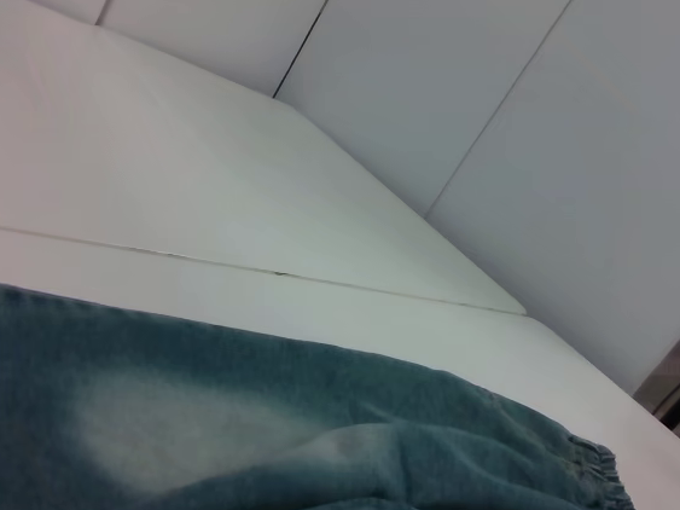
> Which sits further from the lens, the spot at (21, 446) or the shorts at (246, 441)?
shorts at (246, 441)
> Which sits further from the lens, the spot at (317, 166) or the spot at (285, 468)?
spot at (317, 166)
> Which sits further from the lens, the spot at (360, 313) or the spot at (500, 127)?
spot at (500, 127)
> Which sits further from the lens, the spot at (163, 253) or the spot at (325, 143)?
spot at (325, 143)
